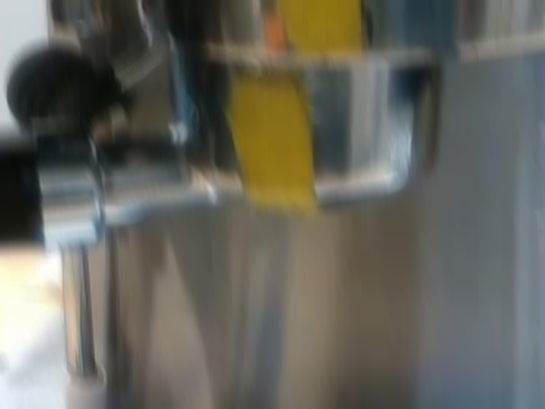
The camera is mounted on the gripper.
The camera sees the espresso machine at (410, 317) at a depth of 10 inches.
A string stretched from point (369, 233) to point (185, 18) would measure 4 inches.
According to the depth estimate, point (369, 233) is 10 inches from the camera.
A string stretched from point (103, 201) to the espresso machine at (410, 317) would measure 4 inches.
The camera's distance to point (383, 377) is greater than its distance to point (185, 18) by 4 inches.
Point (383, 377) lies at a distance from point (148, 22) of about 6 inches.
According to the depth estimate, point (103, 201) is 8 inches from the camera.
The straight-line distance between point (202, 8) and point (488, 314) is 6 inches.
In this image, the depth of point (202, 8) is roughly 6 inches.
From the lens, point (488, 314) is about 10 inches away.
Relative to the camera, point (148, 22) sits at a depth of 6 inches.
